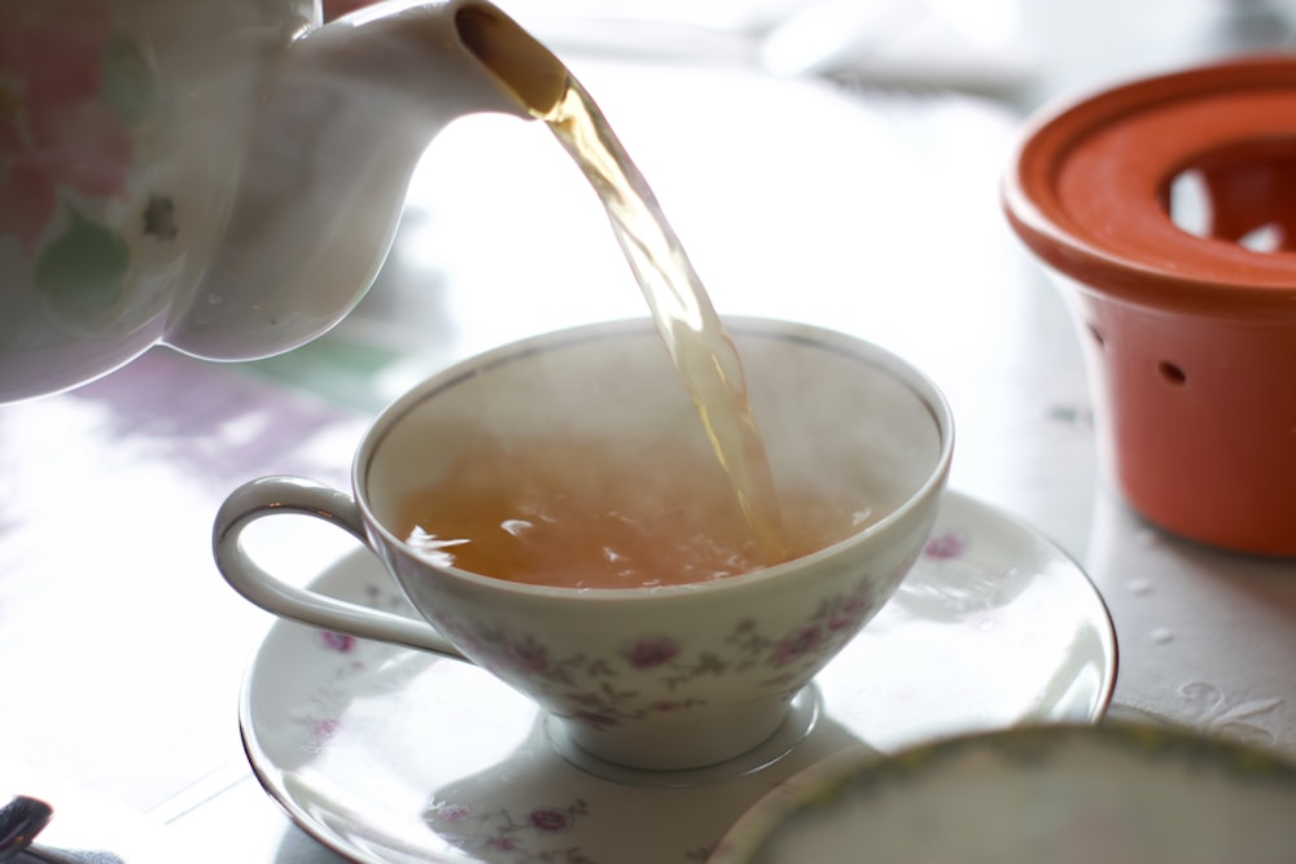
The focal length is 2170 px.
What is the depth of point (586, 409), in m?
0.43
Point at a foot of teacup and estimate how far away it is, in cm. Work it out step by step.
Pixel: (692, 746)
Endpoints: (563, 757), (809, 733)
Size in pixels = sqrt((809 - 563)^2 + (757 - 733)^2) = 247 px
Actual size: about 4.2 cm
Distance = focal length * actual size / size in pixels = 2170 * 4.2 / 247 = 36.9 cm
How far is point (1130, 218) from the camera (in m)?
0.42
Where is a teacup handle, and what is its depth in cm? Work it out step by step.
Pixel: (289, 593)
Endpoints: (224, 500), (465, 658)
Size in pixels = sqrt((465 - 224)^2 + (658 - 500)^2) = 288 px
Actual size: about 4.9 cm
Distance = focal length * actual size / size in pixels = 2170 * 4.9 / 288 = 36.9 cm
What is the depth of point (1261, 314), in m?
0.38
